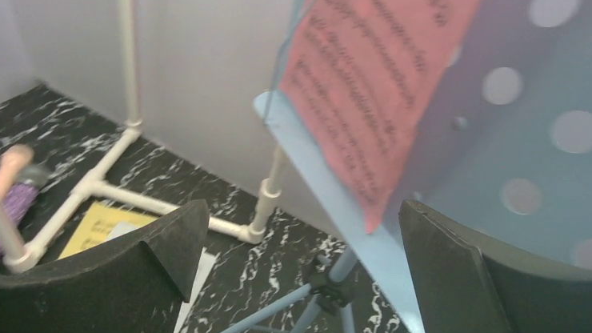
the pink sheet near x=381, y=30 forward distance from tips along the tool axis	14.5 centimeters
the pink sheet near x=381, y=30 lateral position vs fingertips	5.5 centimeters to the right
